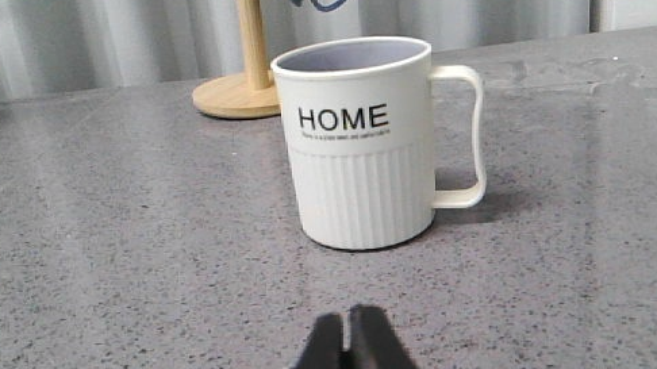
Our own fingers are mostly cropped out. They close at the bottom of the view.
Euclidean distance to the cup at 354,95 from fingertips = 18.2 cm
